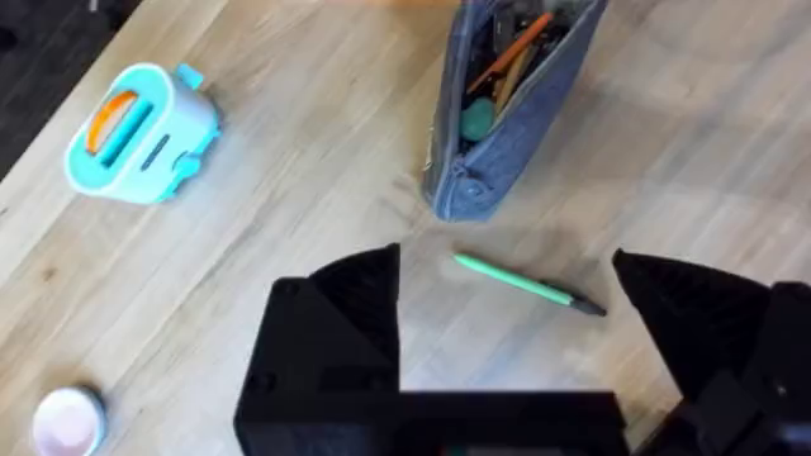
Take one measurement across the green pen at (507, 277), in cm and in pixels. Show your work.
Physical size ≈ 15.0 cm
Opposite edges: (452, 257), (606, 313)
Apparent size = √((606 − 452)² + (313 − 257)²) = 164 px
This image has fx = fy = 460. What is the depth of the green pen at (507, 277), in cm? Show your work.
Depth = focal length × physical size ÷ apparent size = 460 × 15.0 ÷ 164 = 42.1 cm
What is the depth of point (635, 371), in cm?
42.3
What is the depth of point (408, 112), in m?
0.474
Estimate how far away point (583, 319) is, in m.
0.433
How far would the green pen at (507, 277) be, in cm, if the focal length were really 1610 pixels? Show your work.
Depth = focal length × physical size ÷ apparent size = 1610 × 15.0 ÷ 164 = 147.3 cm
